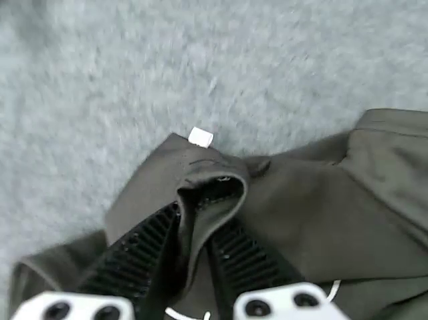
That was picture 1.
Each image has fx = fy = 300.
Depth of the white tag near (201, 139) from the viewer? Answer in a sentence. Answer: From the viewpoint of this photo, the white tag near (201, 139) is 18.7 centimetres away.
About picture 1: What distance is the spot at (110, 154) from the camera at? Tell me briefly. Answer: The spot at (110, 154) is at a depth of 19.5 centimetres.
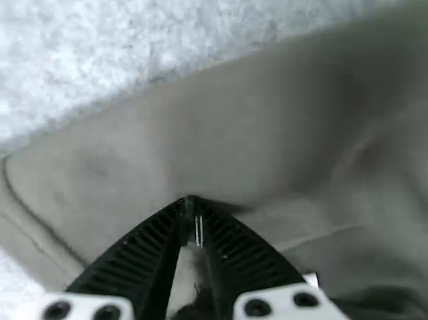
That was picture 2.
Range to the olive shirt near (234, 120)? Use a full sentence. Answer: The distance between the camera and the olive shirt near (234, 120) comes out to 10.7 centimetres.
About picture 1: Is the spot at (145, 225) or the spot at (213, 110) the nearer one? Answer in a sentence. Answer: Comparing the spot at (145, 225) and the spot at (213, 110), the smaller distance from the camera belongs to the spot at (145, 225).
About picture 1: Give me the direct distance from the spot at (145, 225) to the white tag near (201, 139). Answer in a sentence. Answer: Taking depth into account, the spot at (145, 225) and the white tag near (201, 139) are 8.8 centimetres apart.
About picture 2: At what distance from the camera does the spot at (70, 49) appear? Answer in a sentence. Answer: The spot at (70, 49) appears at a camera distance of 9.7 centimetres.
